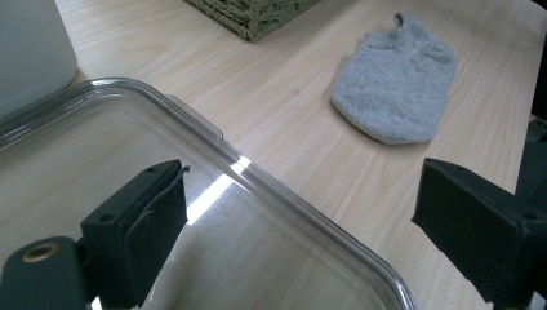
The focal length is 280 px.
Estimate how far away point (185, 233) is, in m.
0.123
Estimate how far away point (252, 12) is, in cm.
18.5
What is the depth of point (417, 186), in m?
0.164
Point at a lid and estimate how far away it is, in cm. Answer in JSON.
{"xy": [262, 255], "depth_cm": 12.5}
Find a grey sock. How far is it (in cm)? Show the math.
Pixel: (390, 97)
Edges: (354, 53), (443, 109)
Span in pixels = sqrt((443 - 354)^2 + (109 - 53)^2) = 105 px
Actual span ≈ 7.8 cm
Distance = focal length * actual span / span in pixels = 280 * 7.8 / 105 = 20.8 cm
